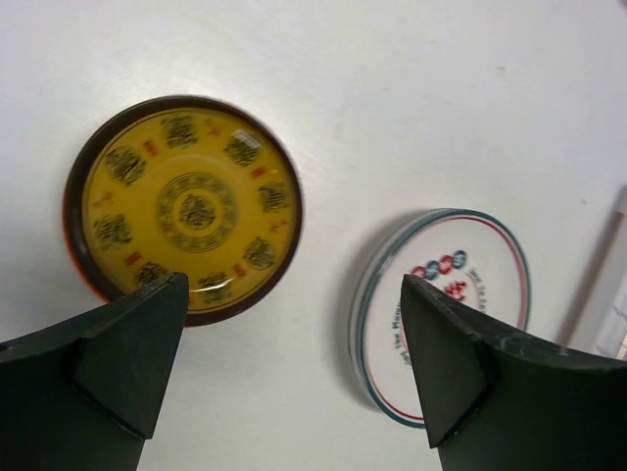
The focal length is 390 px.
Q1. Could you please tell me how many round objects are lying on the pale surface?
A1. There are two round objects on the surface.

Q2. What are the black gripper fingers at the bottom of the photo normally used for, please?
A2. Grasping and holding objects

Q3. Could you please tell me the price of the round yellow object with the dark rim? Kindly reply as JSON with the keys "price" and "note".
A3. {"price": null, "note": "The price can't be told from the photo."}

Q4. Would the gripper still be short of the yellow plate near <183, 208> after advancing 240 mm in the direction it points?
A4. No

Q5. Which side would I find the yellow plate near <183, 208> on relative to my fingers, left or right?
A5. Left.

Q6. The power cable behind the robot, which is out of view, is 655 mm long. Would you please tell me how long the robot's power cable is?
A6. 655 mm

